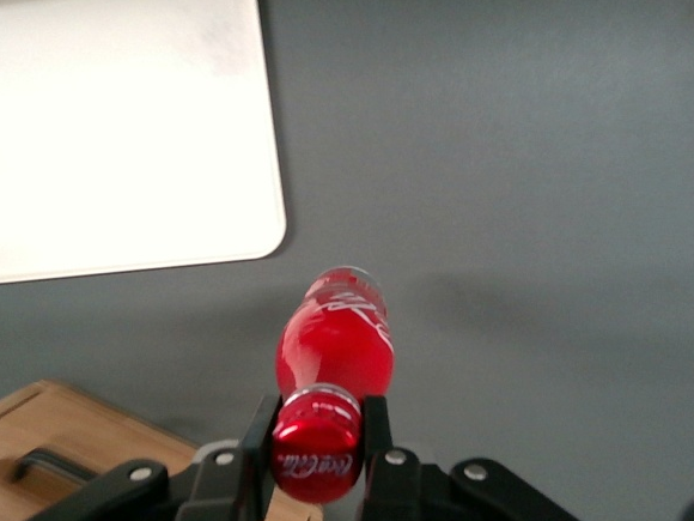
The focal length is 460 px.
Which is nearer in depth, the bottle at (334, 349) or the spot at pixel (102, 326)?
(A) the bottle at (334, 349)
(B) the spot at pixel (102, 326)
A
Depth reading at the spot at pixel (120, 326)?
(A) 0.477 meters
(B) 0.940 meters
A
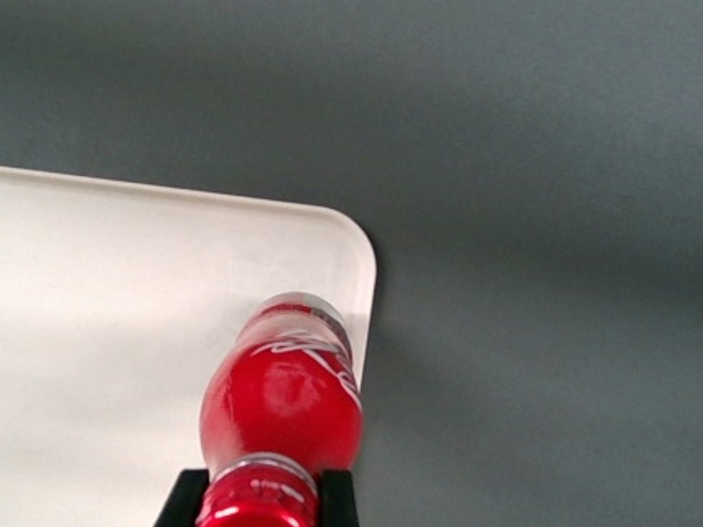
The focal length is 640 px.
Which is nearer in depth, the spot at pixel (22, 298) or the coke bottle at (280, 405)?
(A) the coke bottle at (280, 405)
(B) the spot at pixel (22, 298)
A
Depth reading at the spot at pixel (48, 433)?
(A) 0.344 meters
(B) 0.166 meters
A
